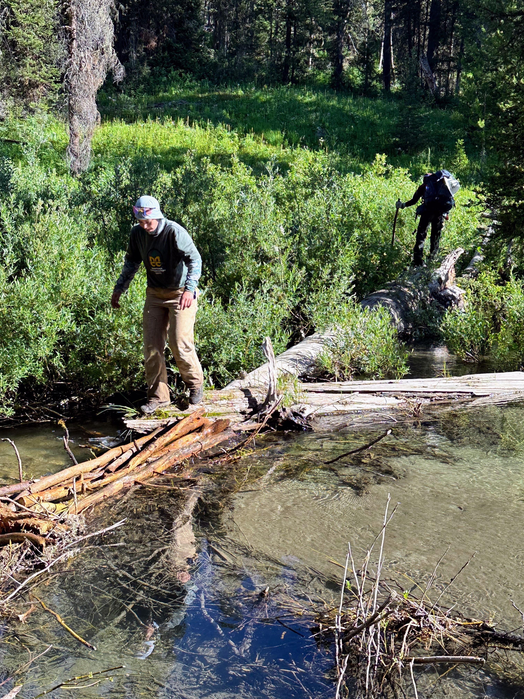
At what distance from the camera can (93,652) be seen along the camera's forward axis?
3422mm

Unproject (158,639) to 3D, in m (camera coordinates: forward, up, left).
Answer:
(3.54, -1.68, 0.60)

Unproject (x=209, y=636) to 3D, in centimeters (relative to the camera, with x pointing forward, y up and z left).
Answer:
(356, -167, 30)

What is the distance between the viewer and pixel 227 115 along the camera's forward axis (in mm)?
31328

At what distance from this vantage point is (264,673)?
3.28 meters

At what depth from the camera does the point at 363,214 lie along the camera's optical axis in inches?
514

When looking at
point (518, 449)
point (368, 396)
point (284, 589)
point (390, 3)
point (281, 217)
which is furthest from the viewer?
point (390, 3)

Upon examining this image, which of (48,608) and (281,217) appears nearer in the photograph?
(48,608)

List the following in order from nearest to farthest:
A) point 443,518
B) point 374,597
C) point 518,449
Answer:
point 374,597
point 443,518
point 518,449

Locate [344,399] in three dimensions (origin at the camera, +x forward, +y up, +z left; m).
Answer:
(7.03, -0.57, -0.95)

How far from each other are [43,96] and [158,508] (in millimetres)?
21160

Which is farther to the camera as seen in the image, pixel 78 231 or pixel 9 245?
pixel 78 231

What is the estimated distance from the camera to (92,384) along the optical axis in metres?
7.42

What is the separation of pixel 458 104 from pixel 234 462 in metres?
37.0

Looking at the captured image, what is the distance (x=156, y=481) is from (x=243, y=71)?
41153mm

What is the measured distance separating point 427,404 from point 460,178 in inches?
781

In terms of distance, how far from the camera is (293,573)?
13.5 feet

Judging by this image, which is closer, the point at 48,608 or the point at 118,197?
the point at 48,608

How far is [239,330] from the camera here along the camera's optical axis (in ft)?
25.4

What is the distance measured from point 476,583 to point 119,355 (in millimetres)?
4916

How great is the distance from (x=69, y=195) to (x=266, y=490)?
8000 mm

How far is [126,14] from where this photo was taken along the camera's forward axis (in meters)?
41.8

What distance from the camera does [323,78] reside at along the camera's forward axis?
142ft
